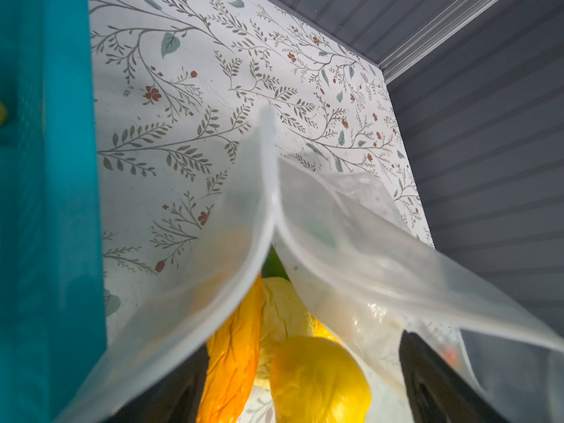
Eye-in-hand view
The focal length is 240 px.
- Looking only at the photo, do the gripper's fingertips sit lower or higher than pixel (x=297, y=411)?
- The gripper's fingertips are higher in the photo.
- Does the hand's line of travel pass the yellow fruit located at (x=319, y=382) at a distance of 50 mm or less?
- yes
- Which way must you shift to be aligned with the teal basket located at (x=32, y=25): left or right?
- From what I can see, left.
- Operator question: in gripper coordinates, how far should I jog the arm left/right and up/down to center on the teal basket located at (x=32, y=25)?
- Move the gripper 10.1 cm to the left and 10.6 cm up.
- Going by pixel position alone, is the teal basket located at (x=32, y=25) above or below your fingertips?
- The teal basket located at (x=32, y=25) appears above the fingertips in the frame.
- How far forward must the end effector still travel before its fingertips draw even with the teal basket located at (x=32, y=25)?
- The teal basket located at (x=32, y=25): 4.9 cm.
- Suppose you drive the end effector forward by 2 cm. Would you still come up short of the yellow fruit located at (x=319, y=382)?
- no
